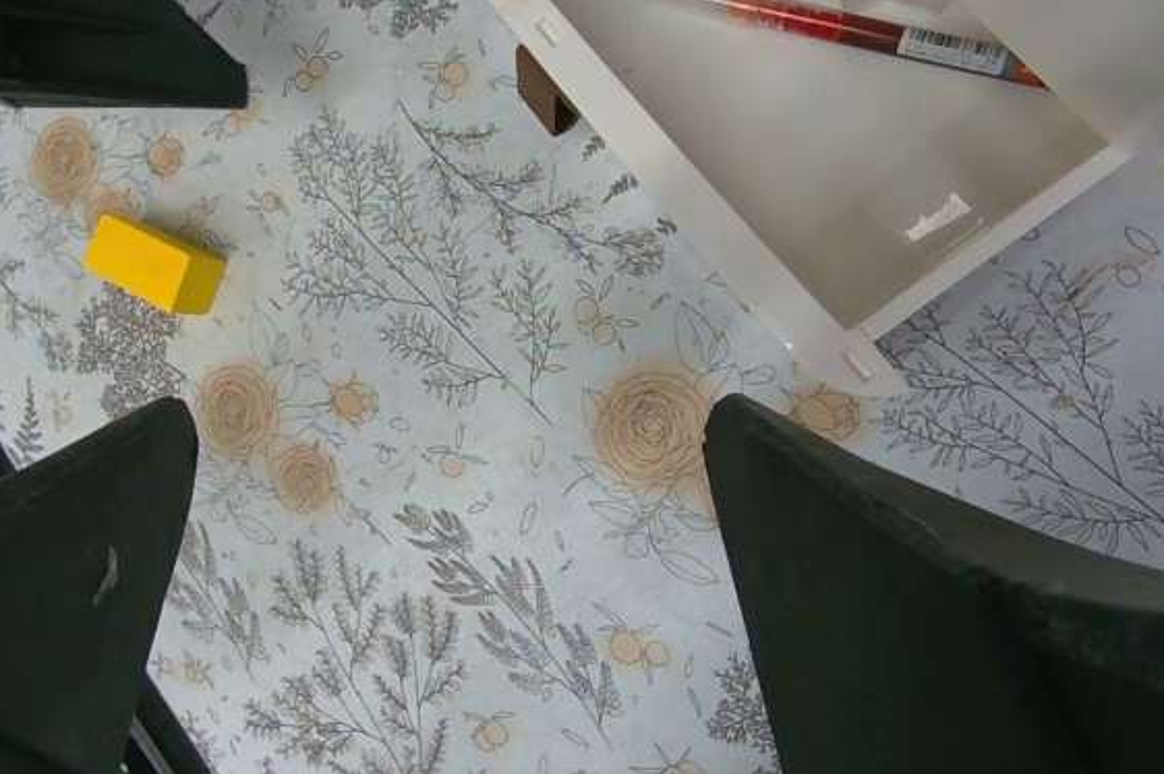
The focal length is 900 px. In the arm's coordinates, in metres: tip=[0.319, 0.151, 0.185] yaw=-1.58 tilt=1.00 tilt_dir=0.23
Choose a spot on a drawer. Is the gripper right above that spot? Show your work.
Drawer: at (844, 166)
Where the gripper would land: (631, 395)
Error right in the image ≈ 0.072 m
Error up in the image ≈ 0.076 m
Image right, in the arm's axes = (cos(yaw), sin(yaw)) = (cos(-1.58), sin(-1.58)) = (-0.009, -1.000)
Image up, in the arm's axes = (-sin(yaw), cos(yaw)) = (1.000, -0.009)
Move = error right × image right + error up × image up = 0.072 × (-0.009, -1.000) + 0.076 × (1.000, -0.009) = (0.075, -0.073) m
Target = tip + move = (0.319, 0.151) + (0.075, -0.073) = (0.394, 0.078) m
Distance to move = √(0.075² + (-0.073)²) = 0.105 m
Lined up (within 0.02 m)? 0.105 ≥ 0.02, so no
